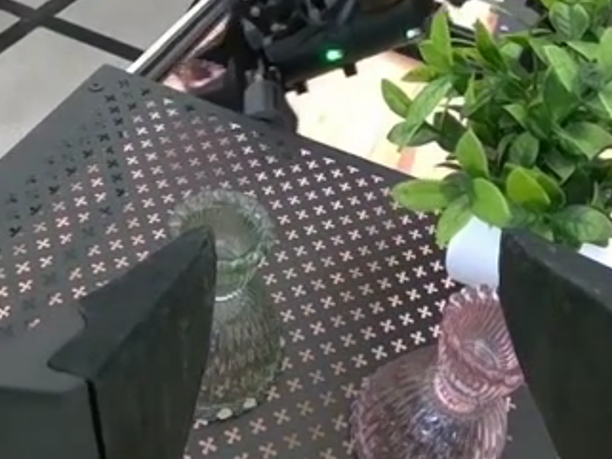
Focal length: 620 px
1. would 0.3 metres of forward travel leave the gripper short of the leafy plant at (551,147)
No.
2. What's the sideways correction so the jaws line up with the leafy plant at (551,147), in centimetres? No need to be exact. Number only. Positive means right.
9
